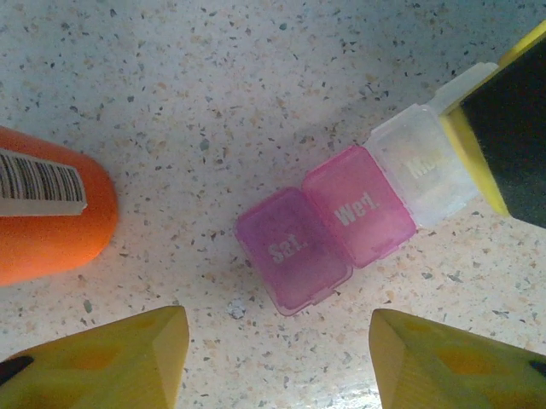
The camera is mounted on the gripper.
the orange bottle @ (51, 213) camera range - 0.098 meters
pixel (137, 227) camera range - 0.143 meters
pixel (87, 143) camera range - 0.145 meters
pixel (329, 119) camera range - 0.144 meters
